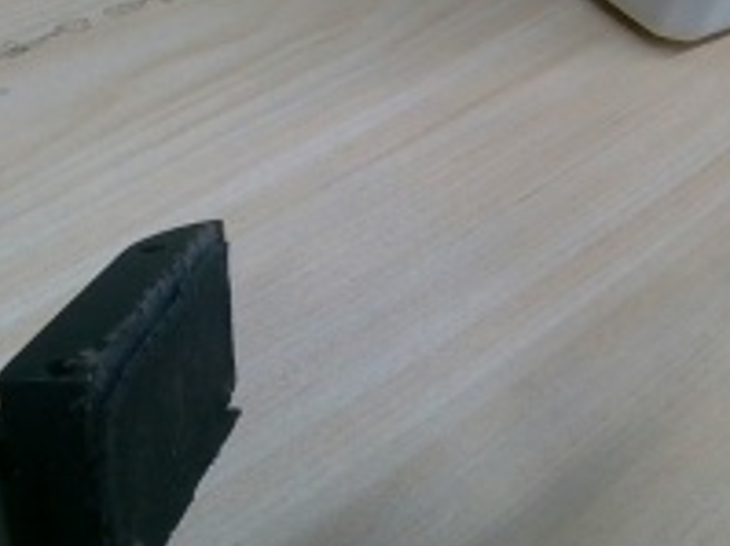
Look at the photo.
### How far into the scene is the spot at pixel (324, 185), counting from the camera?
Close to 17.5 cm.

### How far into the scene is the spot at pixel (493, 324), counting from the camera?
Close to 15.9 cm.

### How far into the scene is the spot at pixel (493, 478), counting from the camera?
Close to 14.3 cm.

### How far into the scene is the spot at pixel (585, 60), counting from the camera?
Close to 20.0 cm.

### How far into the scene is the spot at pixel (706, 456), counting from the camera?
Close to 14.6 cm.

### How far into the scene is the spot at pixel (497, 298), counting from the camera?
Close to 16.2 cm.

